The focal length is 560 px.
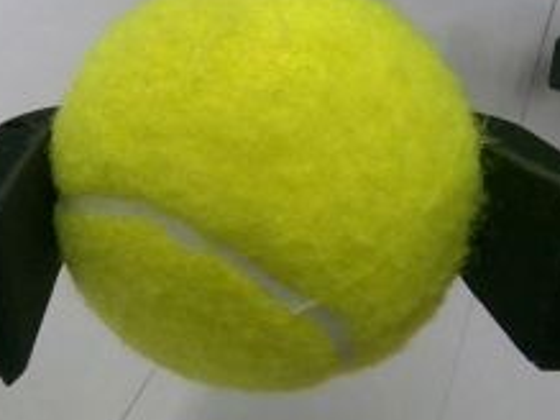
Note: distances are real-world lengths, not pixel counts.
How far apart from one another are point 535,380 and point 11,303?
7.91 inches

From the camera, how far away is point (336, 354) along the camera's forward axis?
6.4cm

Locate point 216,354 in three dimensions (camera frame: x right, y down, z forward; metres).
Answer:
(-0.007, 0.016, 0.063)

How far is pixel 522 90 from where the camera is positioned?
1.042 feet

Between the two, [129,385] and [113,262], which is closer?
[113,262]

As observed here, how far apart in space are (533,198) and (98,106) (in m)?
0.05

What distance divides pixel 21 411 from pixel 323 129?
0.16 meters

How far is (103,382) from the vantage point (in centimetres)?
17.8

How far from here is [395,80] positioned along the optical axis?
0.204ft

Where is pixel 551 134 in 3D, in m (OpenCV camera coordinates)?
(0.138, -0.039, 0.299)

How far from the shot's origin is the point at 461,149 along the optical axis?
6.7 cm

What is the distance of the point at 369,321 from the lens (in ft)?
0.20

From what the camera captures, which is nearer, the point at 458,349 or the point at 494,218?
the point at 494,218

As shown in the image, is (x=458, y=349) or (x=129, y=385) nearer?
(x=129, y=385)

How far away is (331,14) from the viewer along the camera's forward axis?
63 millimetres

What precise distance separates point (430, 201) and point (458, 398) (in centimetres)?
16.1

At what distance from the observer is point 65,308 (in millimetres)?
190
